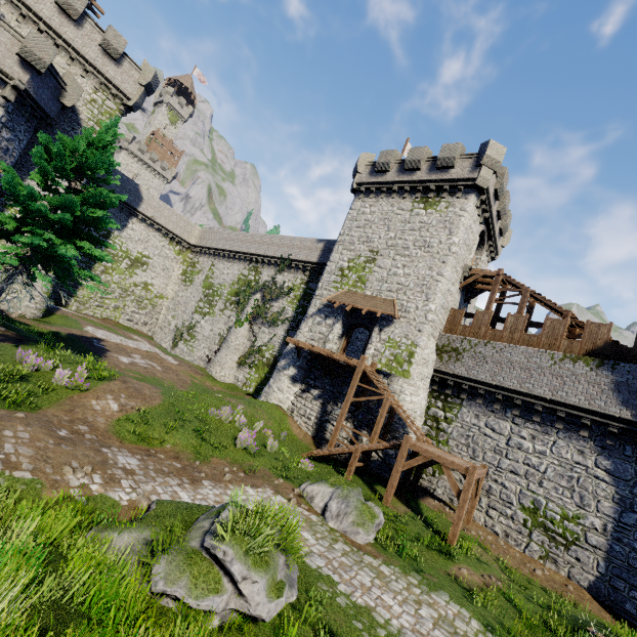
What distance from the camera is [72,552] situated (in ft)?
18.3

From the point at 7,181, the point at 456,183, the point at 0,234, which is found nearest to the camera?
the point at 7,181

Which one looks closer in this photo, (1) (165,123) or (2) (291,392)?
(2) (291,392)

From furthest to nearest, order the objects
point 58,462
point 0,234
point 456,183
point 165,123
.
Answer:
1. point 165,123
2. point 456,183
3. point 0,234
4. point 58,462

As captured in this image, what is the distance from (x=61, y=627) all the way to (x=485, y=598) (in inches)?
455

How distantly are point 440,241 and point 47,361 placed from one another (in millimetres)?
22556

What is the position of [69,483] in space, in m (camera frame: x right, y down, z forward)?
(-5.81, 3.85, 7.64)

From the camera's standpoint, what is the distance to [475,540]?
48.8 ft

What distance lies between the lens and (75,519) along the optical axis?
19.7 ft

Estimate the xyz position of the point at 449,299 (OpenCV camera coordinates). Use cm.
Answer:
(912, -133, 2279)

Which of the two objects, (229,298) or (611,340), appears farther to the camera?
(229,298)

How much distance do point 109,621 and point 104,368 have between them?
1413cm

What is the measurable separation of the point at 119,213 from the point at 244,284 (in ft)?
53.2

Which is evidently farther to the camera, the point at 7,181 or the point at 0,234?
the point at 0,234

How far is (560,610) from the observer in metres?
11.6

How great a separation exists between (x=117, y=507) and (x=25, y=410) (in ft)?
17.4

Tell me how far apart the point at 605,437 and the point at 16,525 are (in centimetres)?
2087

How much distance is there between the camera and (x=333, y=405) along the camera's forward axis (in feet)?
74.0

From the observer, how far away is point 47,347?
1647cm

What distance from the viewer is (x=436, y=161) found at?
23906mm

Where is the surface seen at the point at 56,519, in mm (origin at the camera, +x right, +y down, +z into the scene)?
(-4967, 3822, 6226)

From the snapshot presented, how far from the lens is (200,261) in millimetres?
42551

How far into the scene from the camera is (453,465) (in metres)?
14.1
